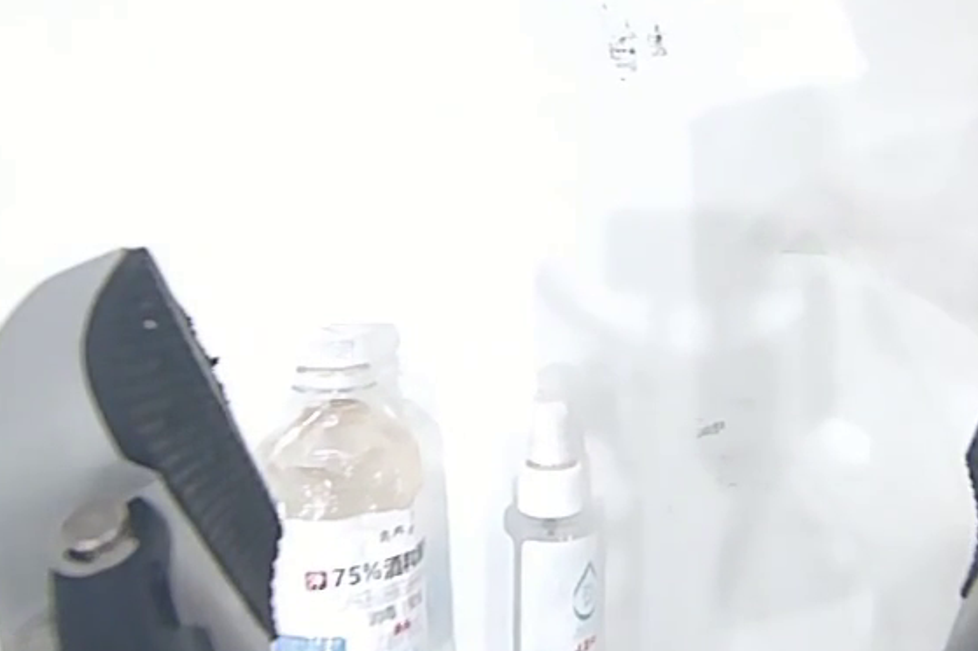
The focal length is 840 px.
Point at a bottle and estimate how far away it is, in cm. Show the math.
Pixel: (550, 524)
Edges: (512, 571), (603, 570)
Apparent span = sqrt((603 - 512)^2 + (571 - 570)^2) = 91 px
Physical span: about 3.7 cm
Distance from the camera = focal length * physical span / apparent span = 840 * 3.7 / 91 = 34.2 cm
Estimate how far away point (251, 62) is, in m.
0.337
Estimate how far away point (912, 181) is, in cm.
36.2
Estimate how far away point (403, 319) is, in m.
0.352
